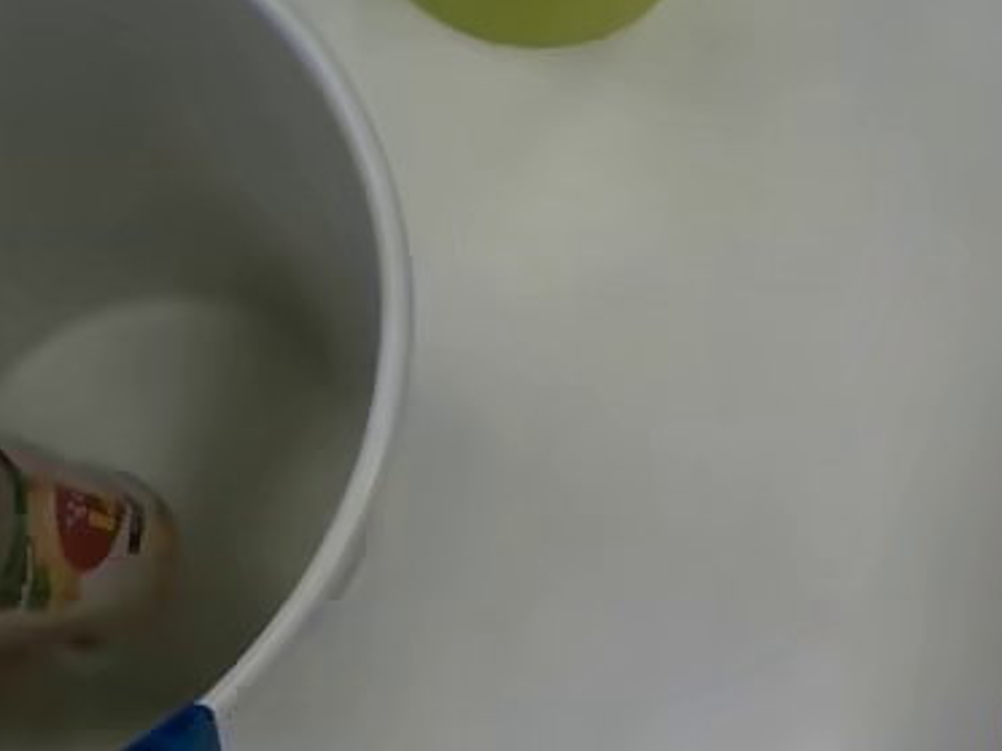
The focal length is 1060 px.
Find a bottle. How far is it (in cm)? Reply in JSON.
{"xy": [47, 550], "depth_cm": 30.1}
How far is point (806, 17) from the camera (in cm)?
49.6
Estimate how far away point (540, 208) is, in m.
0.46
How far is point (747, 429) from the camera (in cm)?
45.2
